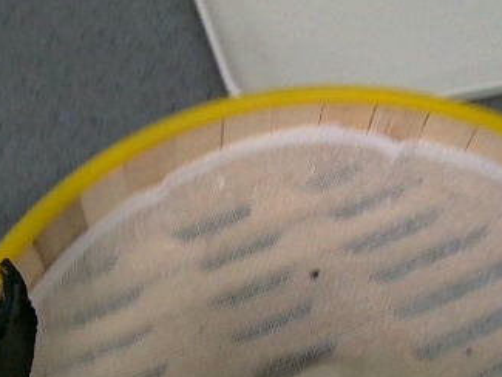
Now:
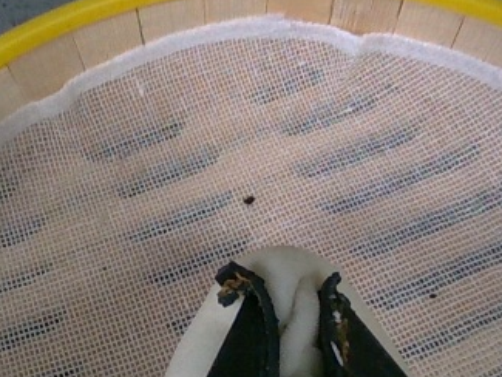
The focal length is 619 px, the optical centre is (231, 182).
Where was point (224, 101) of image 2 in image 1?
[287, 191]
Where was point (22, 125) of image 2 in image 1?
[129, 211]
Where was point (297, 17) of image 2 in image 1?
[345, 126]
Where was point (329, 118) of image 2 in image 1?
[373, 205]
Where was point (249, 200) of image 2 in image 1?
[315, 272]
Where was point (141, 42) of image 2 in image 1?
[221, 145]
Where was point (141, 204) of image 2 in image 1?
[225, 276]
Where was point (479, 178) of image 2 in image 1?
[497, 255]
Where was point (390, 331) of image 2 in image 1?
out of view
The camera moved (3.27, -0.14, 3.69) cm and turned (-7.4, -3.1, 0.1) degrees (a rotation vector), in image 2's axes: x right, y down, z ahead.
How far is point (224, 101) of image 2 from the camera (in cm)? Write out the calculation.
Match in image 1: (287, 191)
Lens distortion: small
Without the rotation = (287, 191) rotated by (7.4, 3.1, -0.1) degrees = (321, 110)
Parallax in x = 321 - 224 = 97 px
Pixels from centre = 321 - 231 = 90 px
Depth = (focal length · move right - pixels from centre · move ahead) / parallax = (619 · 3.27 - 90 · 3.69) / 97 = (2024.13 - 332.1) / 97 = 1692.03 / 97 = 17.4 cm
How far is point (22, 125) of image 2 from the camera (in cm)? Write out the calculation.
Match in image 1: (129, 211)
Lens distortion: small
Without the rotation = (129, 211) rotated by (7.4, 3.1, -0.1) degrees = (163, 131)
Parallax in x = 163 - 22 = 141 px
Pixels from centre = 163 - 231 = -68 px
Depth = (focal length · move right - pixels from centre · move ahead) / parallax = (619 · 3.27 - (-68) · 3.69) / 141 = (2024.13 - (-250.92)) / 141 = 2275.05 / 141 = 16.1 cm
